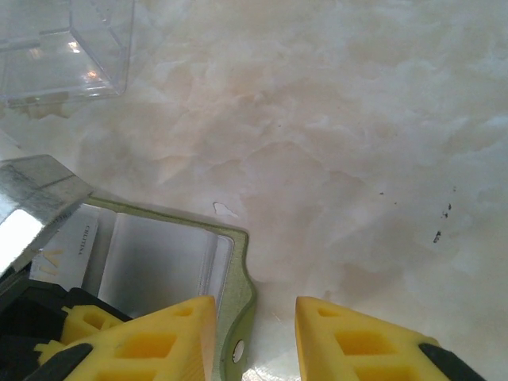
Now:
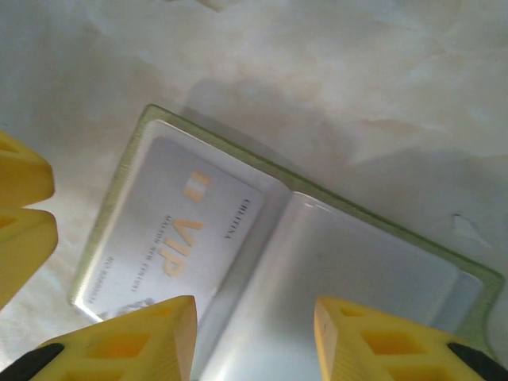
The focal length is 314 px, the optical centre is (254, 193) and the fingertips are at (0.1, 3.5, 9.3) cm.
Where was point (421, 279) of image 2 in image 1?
[192, 246]
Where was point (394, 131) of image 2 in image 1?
[171, 162]
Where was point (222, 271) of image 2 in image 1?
[81, 278]
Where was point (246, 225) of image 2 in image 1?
[90, 242]
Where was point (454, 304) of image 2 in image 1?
[215, 256]
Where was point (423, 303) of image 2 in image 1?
[195, 261]
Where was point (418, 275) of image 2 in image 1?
[189, 244]
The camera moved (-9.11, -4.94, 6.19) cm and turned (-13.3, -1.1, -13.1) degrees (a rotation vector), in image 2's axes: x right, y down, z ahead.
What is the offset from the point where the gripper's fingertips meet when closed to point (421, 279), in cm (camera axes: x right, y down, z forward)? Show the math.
In image 1: (192, 246)
Lens distortion: small
Corrected for the turn = (192, 246) rotated by (13.3, 1.1, 13.1) degrees = (197, 159)
Disparity in x = 197 - 421 = -224 px
Pixels from centre = 197 - 254 = -57 px
Depth = (focal length × move right - pixels from centre × move ahead) / disparity = (314 × (-9.11) - (-57) × 6.19) / (-224) = (-2860.54 - (-352.83)) / (-224) = -2507.71 / (-224) = 11.2 cm
Right of the camera = (x - centre x) × depth / focal length = (421 - 254) × 11.2 / 314 = 6.0 cm
Down from the camera = (y - centre y) × depth / focal length = (279 - 193) × 11.2 / 314 = 3.1 cm
Offset = (right, down, depth) - fingertips = (6.0, 3.1, 11.2) - (0.1, 3.5, 9.3) = (5.9, -0.4, 1.9) cm
Between the fingers? no
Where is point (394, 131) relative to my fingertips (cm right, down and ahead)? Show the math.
In image 1: (171, 162)
Lens distortion: small
Corrected for the turn = (171, 162) rotated by (13.3, 1.1, 13.1) degrees = (191, 67)
Disparity in x = 191 - 394 = -203 px
Pixels from centre = 191 - 254 = -63 px
Depth = (focal length × move right - pixels from centre × move ahead) / disparity = (314 × (-9.11) - (-63) × 6.19) / (-203) = (-2860.54 - (-389.97)) / (-203) = -2470.57 / (-203) = 12.2 cm
Right of the camera = (x - centre x) × depth / focal length = (394 - 254) × 12.2 / 314 = 5.4 cm
Down from the camera = (y - centre y) × depth / focal length = (131 - 193) × 12.2 / 314 = -2.4 cm
Offset = (right, down, depth) - fingertips = (5.4, -2.4, 12.2) - (0.1, 3.5, 9.3) = (5.3, -5.9, 2.9) cm
Between the fingers? no
